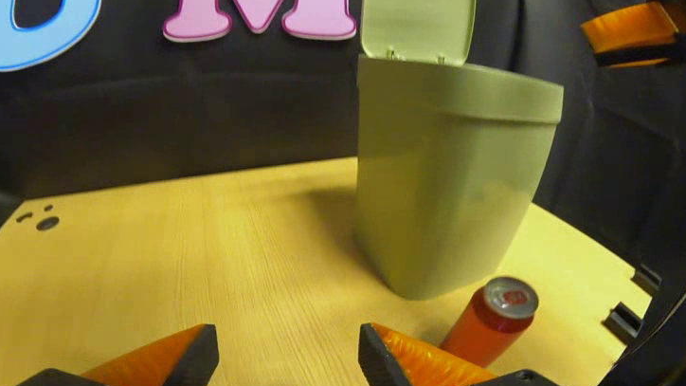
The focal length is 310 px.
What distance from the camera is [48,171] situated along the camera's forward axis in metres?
0.392

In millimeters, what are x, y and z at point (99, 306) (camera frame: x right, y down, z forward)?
(-272, 153, 243)

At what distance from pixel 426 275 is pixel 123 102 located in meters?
0.553

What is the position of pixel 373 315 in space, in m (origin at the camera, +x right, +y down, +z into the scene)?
(0.038, 0.150, 0.307)

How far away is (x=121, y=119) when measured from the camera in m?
0.419

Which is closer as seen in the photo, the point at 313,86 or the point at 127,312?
the point at 127,312

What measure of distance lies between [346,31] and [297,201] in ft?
1.233

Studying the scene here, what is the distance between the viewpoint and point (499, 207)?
0.297m

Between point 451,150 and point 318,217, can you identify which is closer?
point 451,150

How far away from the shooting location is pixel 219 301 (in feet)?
0.972

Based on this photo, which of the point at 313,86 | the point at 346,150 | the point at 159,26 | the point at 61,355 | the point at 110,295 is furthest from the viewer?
the point at 346,150

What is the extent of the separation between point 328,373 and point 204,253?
0.788ft

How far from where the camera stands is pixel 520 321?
18.4cm

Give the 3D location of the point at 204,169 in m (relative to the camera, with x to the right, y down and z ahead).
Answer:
(-0.280, -0.056, 0.567)

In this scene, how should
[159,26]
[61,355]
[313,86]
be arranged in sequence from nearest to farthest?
[61,355] → [159,26] → [313,86]

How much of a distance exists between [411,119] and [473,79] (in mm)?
77

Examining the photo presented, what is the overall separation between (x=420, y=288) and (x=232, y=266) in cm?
23.0

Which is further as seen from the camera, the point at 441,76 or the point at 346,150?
the point at 346,150

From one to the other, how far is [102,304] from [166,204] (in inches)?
10.01

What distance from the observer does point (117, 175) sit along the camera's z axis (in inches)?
18.98

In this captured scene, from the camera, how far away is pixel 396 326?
0.967 feet

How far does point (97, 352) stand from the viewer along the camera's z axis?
7.44 inches

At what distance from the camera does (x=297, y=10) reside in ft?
1.465
